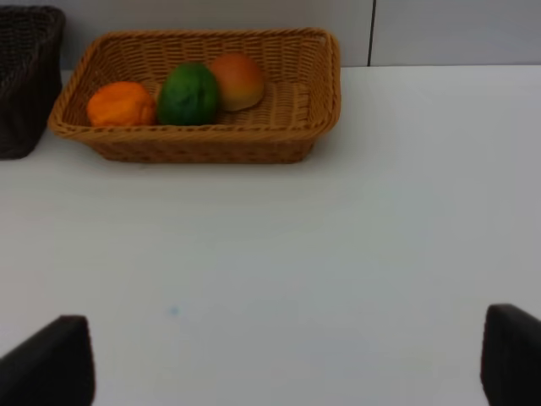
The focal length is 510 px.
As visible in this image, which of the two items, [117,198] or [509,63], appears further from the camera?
[509,63]

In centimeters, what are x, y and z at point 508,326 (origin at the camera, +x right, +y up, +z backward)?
(5.0, -2.5, -10.7)

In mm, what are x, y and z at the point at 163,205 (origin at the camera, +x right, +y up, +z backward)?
(-107, 2, -514)

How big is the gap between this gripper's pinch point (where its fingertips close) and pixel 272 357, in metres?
0.29

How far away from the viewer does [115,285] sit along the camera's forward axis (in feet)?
1.48

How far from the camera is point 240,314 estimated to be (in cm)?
42.2

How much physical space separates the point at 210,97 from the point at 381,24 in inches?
9.05

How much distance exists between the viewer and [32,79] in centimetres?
53.2

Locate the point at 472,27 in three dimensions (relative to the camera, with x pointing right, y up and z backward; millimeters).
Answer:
(239, 211, -603)

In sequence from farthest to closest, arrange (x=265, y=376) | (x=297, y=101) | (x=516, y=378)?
(x=297, y=101) > (x=265, y=376) > (x=516, y=378)

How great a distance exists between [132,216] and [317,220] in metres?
0.18

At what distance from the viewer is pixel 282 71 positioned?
2.048 ft

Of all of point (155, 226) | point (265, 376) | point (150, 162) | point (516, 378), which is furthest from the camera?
point (150, 162)

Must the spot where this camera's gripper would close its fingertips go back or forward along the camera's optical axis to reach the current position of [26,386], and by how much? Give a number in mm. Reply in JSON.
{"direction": "back", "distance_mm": 30}

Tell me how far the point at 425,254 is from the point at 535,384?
36.3cm

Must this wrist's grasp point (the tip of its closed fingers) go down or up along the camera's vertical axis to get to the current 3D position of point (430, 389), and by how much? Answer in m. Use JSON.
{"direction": "down", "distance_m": 0.101}

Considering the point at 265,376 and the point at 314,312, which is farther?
the point at 314,312

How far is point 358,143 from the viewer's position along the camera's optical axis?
55.7 centimetres

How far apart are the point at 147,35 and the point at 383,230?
36.2 cm

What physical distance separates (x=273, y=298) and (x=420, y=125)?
27.3 cm

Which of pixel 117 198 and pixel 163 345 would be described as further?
pixel 117 198

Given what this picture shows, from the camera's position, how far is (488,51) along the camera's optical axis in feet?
2.05

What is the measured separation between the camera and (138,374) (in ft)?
1.29

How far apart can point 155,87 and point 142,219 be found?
0.21m

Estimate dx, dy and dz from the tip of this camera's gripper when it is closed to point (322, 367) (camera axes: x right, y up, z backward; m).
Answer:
(0.036, -0.090, -0.267)

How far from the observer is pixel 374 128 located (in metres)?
0.57

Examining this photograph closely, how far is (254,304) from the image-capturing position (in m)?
0.43
